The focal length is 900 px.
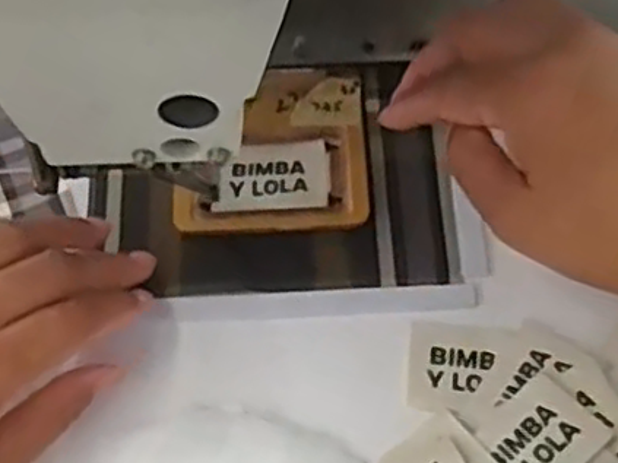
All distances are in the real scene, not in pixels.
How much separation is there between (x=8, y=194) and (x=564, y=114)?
22.9 centimetres

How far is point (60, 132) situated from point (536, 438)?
0.642 feet

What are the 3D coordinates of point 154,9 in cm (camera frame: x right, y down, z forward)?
(-3.9, -5.6, 23.0)

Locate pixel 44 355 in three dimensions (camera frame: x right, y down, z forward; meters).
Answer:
(-0.086, 0.041, 0.289)

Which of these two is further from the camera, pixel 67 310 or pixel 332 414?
pixel 332 414

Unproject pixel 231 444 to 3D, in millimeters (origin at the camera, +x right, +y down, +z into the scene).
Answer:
(-28, 78, 326)

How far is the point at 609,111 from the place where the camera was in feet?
0.952

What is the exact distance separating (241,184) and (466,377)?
0.123 metres

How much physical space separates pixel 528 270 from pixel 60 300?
0.182 meters

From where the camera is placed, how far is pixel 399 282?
36.2 centimetres

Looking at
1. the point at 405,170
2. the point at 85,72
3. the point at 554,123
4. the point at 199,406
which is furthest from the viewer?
the point at 405,170

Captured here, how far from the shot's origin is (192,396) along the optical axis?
336 millimetres

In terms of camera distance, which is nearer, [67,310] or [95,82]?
[95,82]

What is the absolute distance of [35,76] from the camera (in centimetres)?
25.8

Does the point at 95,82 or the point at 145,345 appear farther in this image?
the point at 145,345

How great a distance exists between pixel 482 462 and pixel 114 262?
15.4 centimetres

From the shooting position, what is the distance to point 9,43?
0.806 ft

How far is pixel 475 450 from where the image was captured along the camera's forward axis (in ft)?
1.064

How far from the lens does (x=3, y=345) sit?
0.920 feet

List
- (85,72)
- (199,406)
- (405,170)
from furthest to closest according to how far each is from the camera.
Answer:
(405,170)
(199,406)
(85,72)

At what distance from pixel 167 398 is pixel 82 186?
10.5 centimetres

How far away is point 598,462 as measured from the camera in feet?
1.040

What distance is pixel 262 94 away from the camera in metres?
0.398
